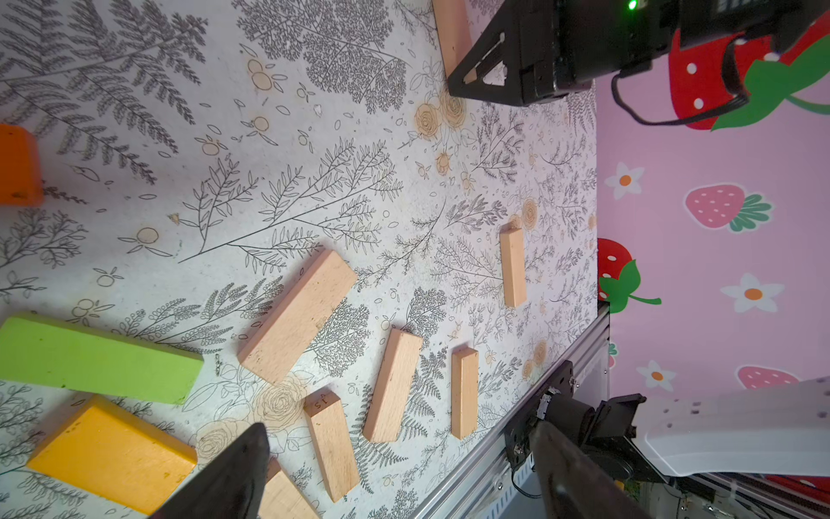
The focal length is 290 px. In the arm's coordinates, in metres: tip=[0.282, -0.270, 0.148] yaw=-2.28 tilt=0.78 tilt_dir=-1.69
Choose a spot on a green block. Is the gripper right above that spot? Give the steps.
Green block: at (151, 368)
Going straight down, the gripper lands at: (286, 342)
Offset right in the image: about -0.067 m
Offset up in the image: about -0.001 m
Image right, in the arm's axes = (cos(yaw), sin(yaw)) = (cos(-2.28), sin(-2.28)) = (-0.651, -0.759)
Image up, in the arm's axes = (-sin(yaw), cos(yaw)) = (0.759, -0.651)
Move = offset right * image right + offset up * image up = -0.067 * (-0.651, -0.759) + (-0.001) * (0.759, -0.651) = (0.043, 0.052) m
Goal = tip + move = (0.282, -0.270) + (0.043, 0.052) = (0.325, -0.218) m
Length of the move = sqrt(0.043^2 + 0.052^2) = 0.067 m
Lined up (within 0.02 m)? 0.067 >= 0.02, so no
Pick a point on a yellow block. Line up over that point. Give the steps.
Yellow block: at (108, 453)
Going straight down, the gripper lands at: (286, 342)
Offset right in the image: about -0.085 m
Offset up in the image: about -0.036 m
Image right, in the arm's axes = (cos(yaw), sin(yaw)) = (cos(-2.28), sin(-2.28)) = (-0.651, -0.759)
Image up, in the arm's axes = (-sin(yaw), cos(yaw)) = (0.759, -0.651)
Move = offset right * image right + offset up * image up = -0.085 * (-0.651, -0.759) + (-0.036) * (0.759, -0.651) = (0.028, 0.088) m
Goal = tip + move = (0.282, -0.270) + (0.028, 0.088) = (0.310, -0.182) m
Length of the move = sqrt(0.028^2 + 0.088^2) = 0.092 m
Lined up to begin with (within 0.02 m)? 0.092 >= 0.02, so no
